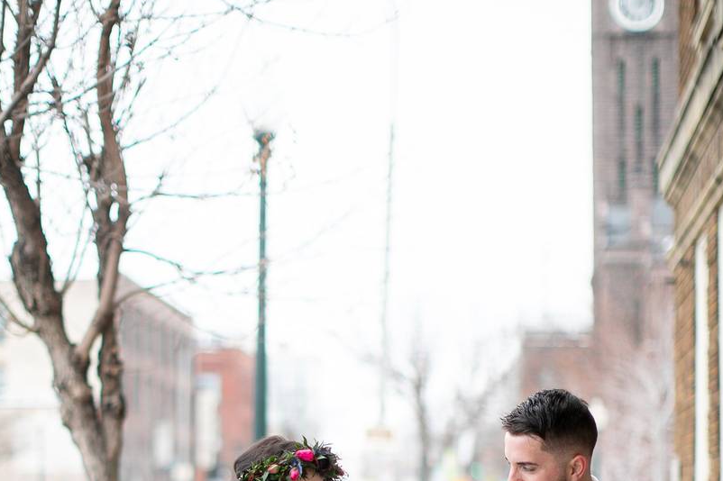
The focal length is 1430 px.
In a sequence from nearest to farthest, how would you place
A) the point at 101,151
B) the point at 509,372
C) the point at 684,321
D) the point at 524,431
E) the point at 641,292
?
the point at 524,431, the point at 101,151, the point at 684,321, the point at 509,372, the point at 641,292

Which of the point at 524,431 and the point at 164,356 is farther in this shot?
the point at 164,356

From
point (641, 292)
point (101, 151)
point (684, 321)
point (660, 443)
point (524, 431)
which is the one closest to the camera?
point (524, 431)

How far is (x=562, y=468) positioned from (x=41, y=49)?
13.9 feet

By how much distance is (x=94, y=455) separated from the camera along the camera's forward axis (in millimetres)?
9989

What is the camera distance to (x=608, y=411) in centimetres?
4963

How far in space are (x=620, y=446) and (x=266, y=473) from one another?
1836 inches

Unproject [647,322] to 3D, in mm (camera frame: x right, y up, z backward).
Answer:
(11044, -3183, -55121)

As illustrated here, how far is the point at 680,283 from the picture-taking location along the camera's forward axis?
43.7 feet

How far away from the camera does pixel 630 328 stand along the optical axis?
57.8m

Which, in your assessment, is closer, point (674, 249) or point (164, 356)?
point (674, 249)

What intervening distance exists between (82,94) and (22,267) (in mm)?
2382

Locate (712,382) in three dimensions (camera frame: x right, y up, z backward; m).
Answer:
(2.69, -1.09, -10.95)

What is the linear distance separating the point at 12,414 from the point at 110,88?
5095 centimetres

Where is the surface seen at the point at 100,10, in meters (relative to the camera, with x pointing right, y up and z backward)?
(-1.56, 1.37, -8.49)

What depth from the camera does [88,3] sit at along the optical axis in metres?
8.20

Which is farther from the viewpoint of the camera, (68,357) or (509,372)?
(509,372)

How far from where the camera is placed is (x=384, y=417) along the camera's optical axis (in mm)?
31717

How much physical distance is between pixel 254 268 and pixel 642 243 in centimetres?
7105

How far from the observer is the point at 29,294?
9.62 meters

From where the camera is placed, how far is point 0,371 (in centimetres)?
6349

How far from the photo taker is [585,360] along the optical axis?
53.4 m

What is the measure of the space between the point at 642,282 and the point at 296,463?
222ft
